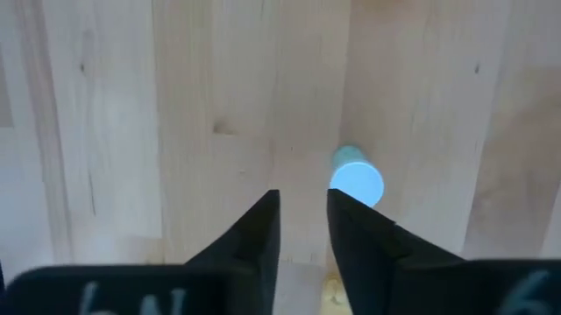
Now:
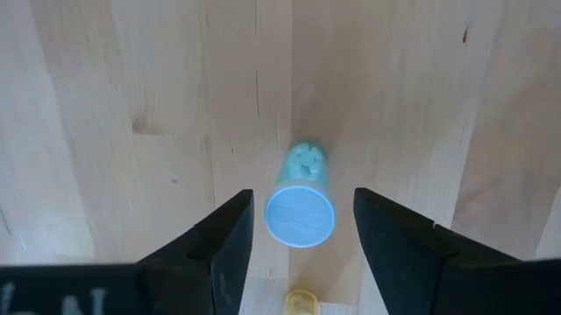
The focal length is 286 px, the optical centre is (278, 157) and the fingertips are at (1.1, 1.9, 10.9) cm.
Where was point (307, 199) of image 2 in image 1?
[363, 174]
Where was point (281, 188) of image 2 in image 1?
[340, 167]
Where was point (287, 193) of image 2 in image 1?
[347, 169]
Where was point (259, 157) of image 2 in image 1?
[311, 156]
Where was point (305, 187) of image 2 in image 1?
[362, 165]
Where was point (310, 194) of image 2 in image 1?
[368, 169]
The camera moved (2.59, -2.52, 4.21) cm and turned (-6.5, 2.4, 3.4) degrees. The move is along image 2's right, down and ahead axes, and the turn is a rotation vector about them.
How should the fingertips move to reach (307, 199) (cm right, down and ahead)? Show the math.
Same point in image 1: (363, 174)
Lens distortion: small
Without the rotation = (363, 174) rotated by (6.5, -2.4, -3.4) degrees = (350, 137)
Shift in y = 137 - 199 = -62 px
Pixels from centre = 137 - 157 = -20 px
Depth = (focal length * move down - pixels from centre * move ahead) / shift = (286 * (-2.52) - (-20) * 4.21) / (-62) = (-720.72 - (-84.2)) / (-62) = -636.52 / (-62) = 10.3 cm
Right of the camera = (x - centre x) * depth / focal length = (307 - 278) * 10.3 / 286 = 1.0 cm
Down from the camera = (y - centre y) * depth / focal length = (199 - 157) * 10.3 / 286 = 1.5 cm
Offset = (right, down, depth) - fingertips = (1.0, 1.5, 10.3) - (1.1, 1.9, 10.9) = (-0.1, -0.4, -0.6) cm
Between the fingers? yes
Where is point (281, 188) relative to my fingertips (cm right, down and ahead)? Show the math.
Same point in image 1: (340, 167)
Lens distortion: small
Without the rotation = (340, 167) rotated by (6.5, -2.4, -3.4) degrees = (327, 131)
Shift in y = 131 - 188 = -57 px
Pixels from centre = 131 - 157 = -26 px
Depth = (focal length * move down - pixels from centre * move ahead) / shift = (286 * (-2.52) - (-26) * 4.21) / (-57) = (-720.72 - (-109.46)) / (-57) = -611.26 / (-57) = 10.7 cm
Right of the camera = (x - centre x) * depth / focal length = (281 - 278) * 10.7 / 286 = 0.1 cm
Down from the camera = (y - centre y) * depth / focal length = (188 - 157) * 10.7 / 286 = 1.2 cm
Offset = (right, down, depth) - fingertips = (0.1, 1.2, 10.7) - (1.1, 1.9, 10.9) = (-1.0, -0.7, -0.2) cm
Between the fingers? yes
